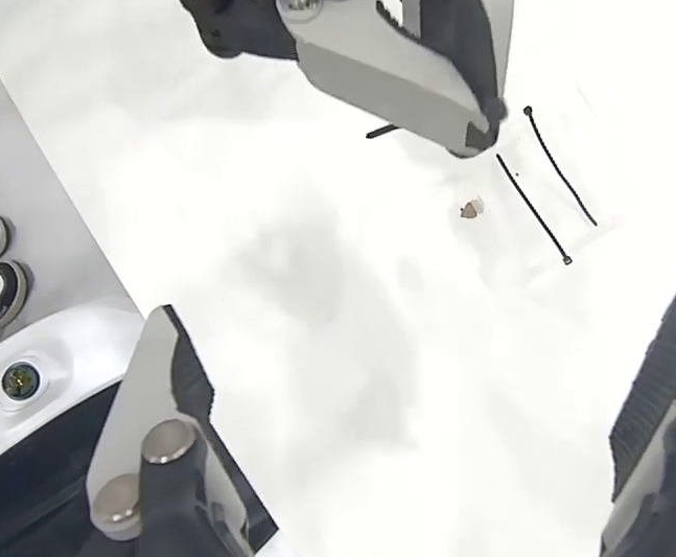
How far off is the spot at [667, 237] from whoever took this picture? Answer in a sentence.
In this image, the depth of the spot at [667, 237] is roughly 12.4 in.
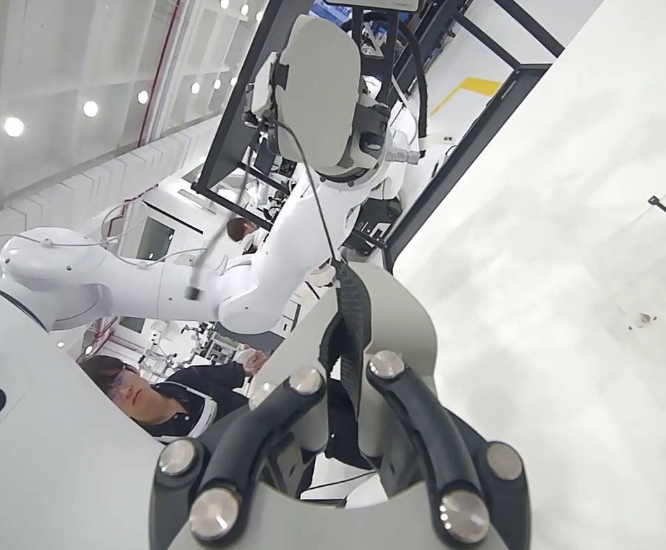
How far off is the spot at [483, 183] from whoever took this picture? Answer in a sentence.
In this image, the depth of the spot at [483, 183] is roughly 19.2 in.
